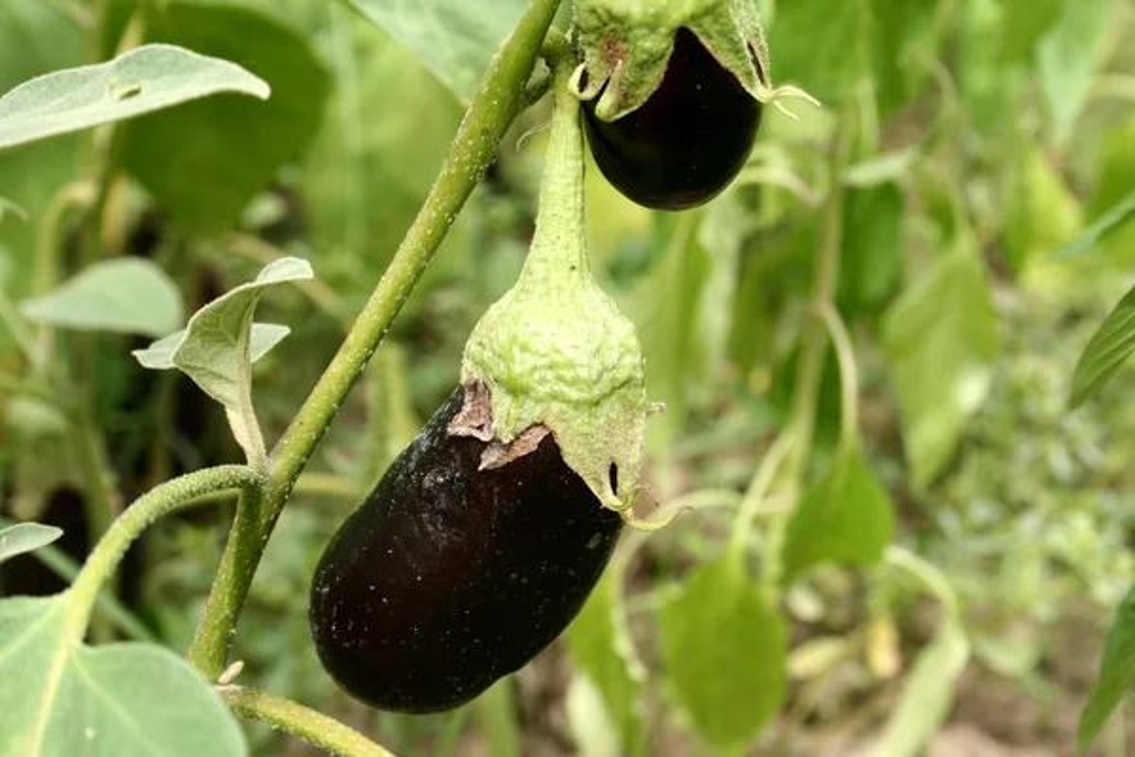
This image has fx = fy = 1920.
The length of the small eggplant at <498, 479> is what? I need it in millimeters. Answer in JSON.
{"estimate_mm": 156}
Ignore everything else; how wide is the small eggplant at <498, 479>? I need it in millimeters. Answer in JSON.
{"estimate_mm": 60}
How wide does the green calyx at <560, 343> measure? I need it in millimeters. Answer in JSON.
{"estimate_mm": 40}
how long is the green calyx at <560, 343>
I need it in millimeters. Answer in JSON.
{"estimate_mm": 103}
